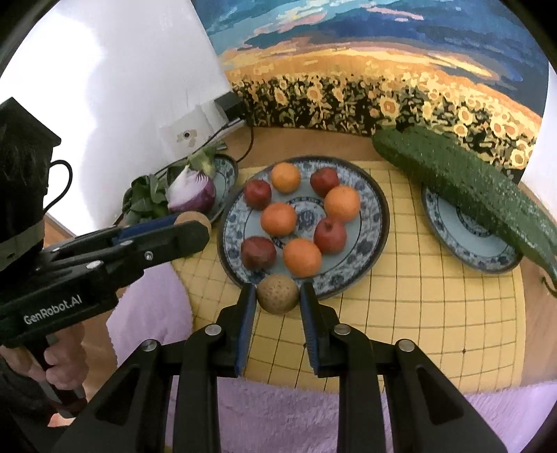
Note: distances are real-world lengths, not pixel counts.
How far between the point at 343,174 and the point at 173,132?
33.0 cm

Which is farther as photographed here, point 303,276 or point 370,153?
point 370,153

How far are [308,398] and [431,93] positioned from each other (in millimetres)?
335

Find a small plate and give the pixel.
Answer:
(463, 251)

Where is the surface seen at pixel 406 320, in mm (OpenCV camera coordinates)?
(105, 72, 143)

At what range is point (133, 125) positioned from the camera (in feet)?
0.969

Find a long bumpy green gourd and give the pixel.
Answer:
[463,181]

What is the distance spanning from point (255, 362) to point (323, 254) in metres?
0.116

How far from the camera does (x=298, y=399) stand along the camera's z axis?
0.129 m

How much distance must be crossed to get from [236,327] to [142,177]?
10.88 inches

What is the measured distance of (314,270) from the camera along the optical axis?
0.172 m

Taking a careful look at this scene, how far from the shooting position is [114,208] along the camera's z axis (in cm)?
37.4

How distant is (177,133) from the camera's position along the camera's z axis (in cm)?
35.3

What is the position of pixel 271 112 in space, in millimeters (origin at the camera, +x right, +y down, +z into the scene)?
(-15, -218, 340)

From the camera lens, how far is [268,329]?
17.7cm

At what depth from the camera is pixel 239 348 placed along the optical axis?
7.3 cm

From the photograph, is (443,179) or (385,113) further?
(385,113)

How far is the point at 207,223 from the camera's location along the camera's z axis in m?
0.128

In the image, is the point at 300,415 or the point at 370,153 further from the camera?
the point at 370,153
